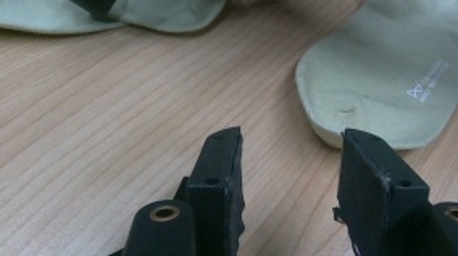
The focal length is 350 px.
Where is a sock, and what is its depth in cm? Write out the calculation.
Position in the image: (384, 73)
Opposite edges: (343, 26), (450, 111)
Span in pixels = sqrt((450 - 343)^2 + (111 - 26)^2) = 137 px
True span ≈ 7.7 cm
Distance from the camera = focal length * true span / span in pixels = 350 * 7.7 / 137 = 19.7 cm
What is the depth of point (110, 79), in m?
0.160
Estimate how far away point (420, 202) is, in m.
0.072
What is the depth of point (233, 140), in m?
0.095
